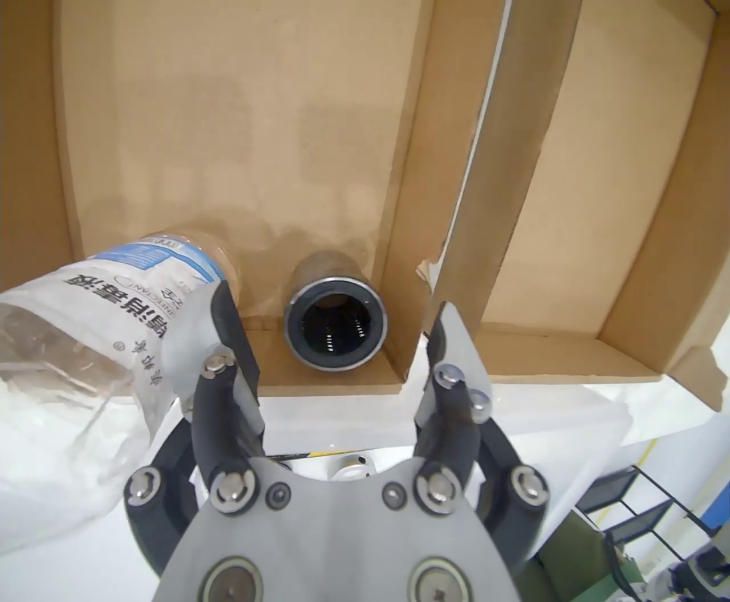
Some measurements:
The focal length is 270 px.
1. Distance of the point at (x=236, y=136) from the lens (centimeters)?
15.3 cm
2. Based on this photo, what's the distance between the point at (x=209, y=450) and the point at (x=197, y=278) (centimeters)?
8.4 cm
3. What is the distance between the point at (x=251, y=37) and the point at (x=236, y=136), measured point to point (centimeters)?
5.0 cm
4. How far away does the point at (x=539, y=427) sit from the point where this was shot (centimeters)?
15.5 cm
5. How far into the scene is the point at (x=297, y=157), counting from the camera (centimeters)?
16.3 cm
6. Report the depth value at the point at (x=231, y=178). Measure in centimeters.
16.2 cm
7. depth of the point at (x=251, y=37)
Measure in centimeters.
13.6 cm
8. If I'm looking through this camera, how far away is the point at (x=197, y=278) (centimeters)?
12.8 cm
